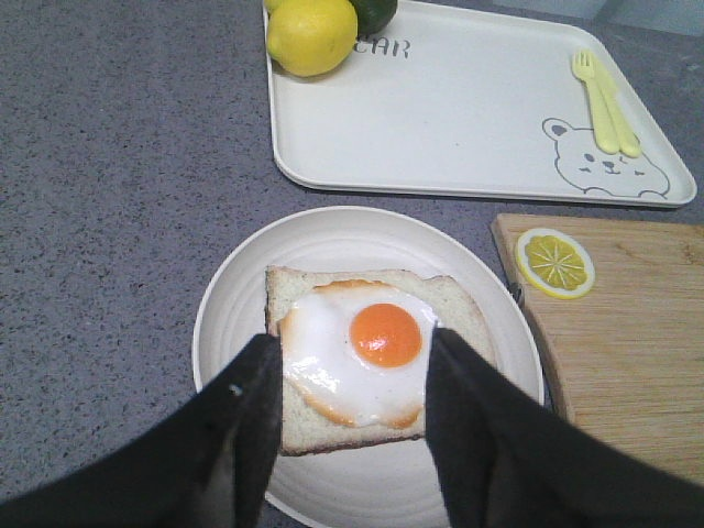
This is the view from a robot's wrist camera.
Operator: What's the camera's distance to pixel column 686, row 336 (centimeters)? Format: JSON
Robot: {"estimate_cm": 37.2}
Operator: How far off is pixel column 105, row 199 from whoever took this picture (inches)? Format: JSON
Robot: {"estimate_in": 13.8}
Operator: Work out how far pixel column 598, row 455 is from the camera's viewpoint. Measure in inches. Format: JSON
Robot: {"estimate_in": 2.8}
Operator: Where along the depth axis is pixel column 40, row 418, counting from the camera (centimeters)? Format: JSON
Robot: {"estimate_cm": 26.6}
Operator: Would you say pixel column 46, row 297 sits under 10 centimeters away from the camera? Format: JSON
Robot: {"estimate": false}
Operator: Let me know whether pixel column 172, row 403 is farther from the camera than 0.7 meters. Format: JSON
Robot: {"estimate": false}
